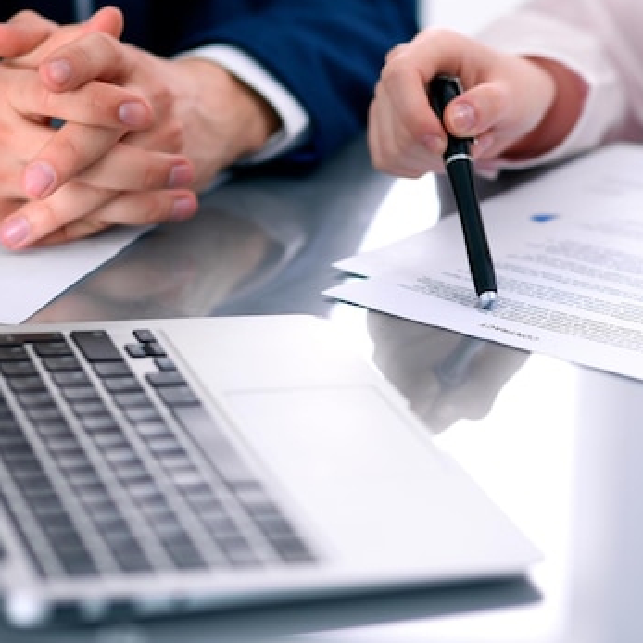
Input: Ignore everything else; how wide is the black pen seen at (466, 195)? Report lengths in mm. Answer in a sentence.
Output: From the image, the width of the black pen seen at (466, 195) is estimated at 11 millimetres.
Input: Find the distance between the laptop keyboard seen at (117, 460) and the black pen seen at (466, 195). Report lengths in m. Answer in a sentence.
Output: The segment joining the laptop keyboard seen at (117, 460) and the black pen seen at (466, 195) has a length of 0.282 metres.
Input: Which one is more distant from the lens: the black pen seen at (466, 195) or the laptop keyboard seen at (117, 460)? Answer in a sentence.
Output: Between the black pen seen at (466, 195) and the laptop keyboard seen at (117, 460), the object deeper in the scene is the black pen.
